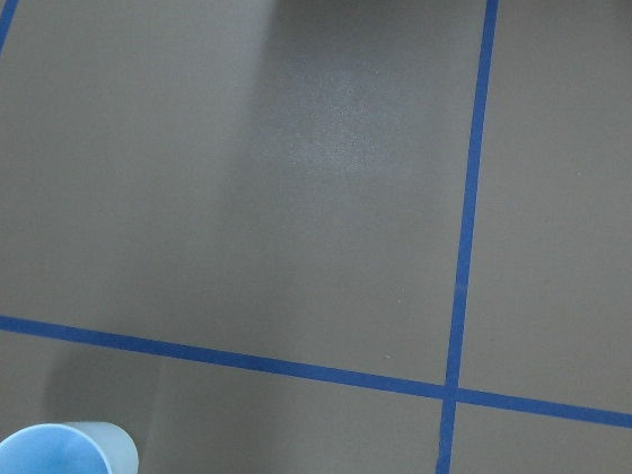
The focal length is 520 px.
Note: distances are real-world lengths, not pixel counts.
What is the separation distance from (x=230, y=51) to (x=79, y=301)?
0.756 feet

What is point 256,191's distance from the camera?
1.340 ft

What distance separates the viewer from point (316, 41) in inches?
17.07

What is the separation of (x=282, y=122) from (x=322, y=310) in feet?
0.505

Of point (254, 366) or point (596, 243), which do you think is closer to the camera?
point (254, 366)

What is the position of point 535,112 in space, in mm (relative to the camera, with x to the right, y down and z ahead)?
(184, -105, 431)

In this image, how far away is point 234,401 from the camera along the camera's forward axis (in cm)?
38.0

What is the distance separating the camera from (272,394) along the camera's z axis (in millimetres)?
382

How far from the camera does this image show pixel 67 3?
42.9 cm

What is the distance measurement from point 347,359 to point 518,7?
33.6 cm

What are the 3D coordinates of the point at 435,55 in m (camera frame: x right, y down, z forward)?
(0.101, -0.154, 0.436)

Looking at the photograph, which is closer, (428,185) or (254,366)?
(254,366)

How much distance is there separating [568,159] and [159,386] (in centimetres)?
36.6

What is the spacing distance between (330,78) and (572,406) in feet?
1.043

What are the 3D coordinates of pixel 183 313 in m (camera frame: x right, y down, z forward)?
(-0.098, 0.056, 0.390)

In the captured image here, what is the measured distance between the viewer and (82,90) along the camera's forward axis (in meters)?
0.417

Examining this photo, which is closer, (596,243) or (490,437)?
(490,437)

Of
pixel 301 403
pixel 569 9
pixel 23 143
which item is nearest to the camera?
pixel 301 403

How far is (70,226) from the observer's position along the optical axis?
0.397 metres

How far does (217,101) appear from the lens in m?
0.420

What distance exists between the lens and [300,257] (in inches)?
15.77

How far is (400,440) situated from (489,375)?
8.2 cm

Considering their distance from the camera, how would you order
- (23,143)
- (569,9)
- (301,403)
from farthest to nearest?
(569,9), (23,143), (301,403)
